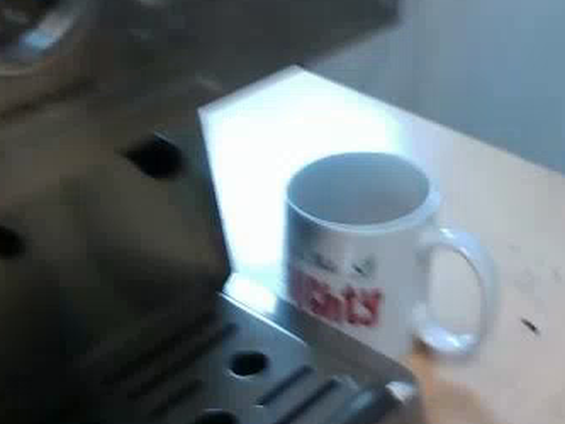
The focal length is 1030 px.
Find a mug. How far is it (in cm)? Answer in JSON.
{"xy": [362, 253], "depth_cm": 50.3}
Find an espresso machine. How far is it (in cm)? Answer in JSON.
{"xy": [73, 66], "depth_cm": 26.5}
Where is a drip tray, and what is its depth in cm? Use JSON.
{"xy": [294, 421], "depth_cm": 44.2}
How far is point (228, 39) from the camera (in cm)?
30.5
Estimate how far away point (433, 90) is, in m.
1.589
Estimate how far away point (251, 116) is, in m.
0.773
